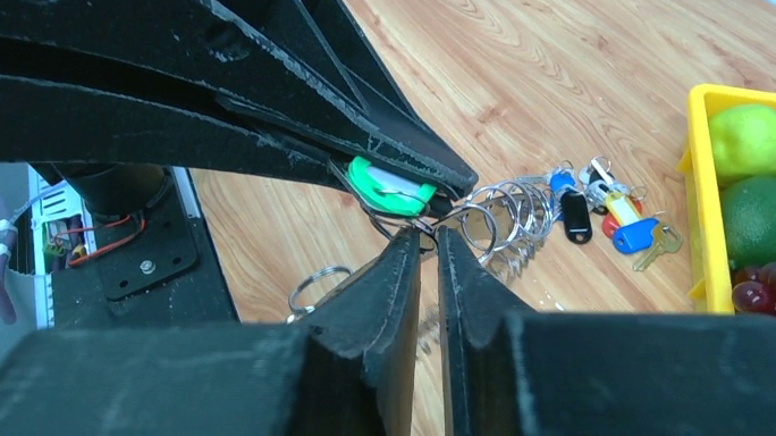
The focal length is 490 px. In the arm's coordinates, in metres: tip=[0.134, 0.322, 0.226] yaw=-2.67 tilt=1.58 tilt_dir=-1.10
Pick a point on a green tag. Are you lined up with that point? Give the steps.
Green tag: pixel (397, 195)
Spot straight below the gripper: (430, 425)
Error right in the picture ≈ -0.003 m
Error up in the picture ≈ 0.000 m
Picture right, in the arm's axes = (cos(yaw), sin(yaw)) = (cos(-2.67), sin(-2.67)) = (-0.891, -0.454)
Picture up, in the arm's axes = (-sin(yaw), cos(yaw)) = (0.454, -0.891)
Move = error right × picture right + error up × picture up = -0.003 × (-0.891, -0.454) + 0.000 × (0.454, -0.891) = (0.003, 0.001) m
Target = tip + move = (0.134, 0.322) + (0.003, 0.001) = (0.137, 0.323) m
Distance to move = √(0.003² + 0.001²) = 0.003 m
Lined up (within 0.02 m)? 0.003 < 0.02, so yes
